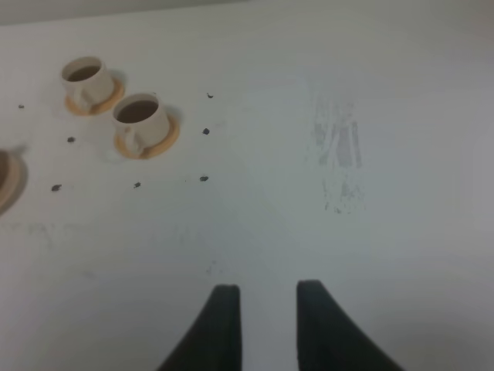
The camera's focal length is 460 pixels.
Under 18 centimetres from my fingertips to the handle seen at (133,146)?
No.
